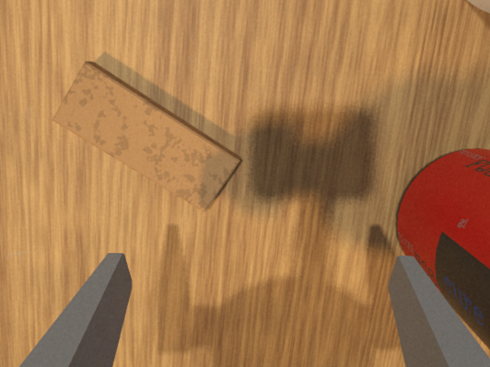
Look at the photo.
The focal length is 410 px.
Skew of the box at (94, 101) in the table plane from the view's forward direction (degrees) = 52
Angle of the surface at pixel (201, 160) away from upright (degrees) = 90
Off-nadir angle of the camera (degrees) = 16
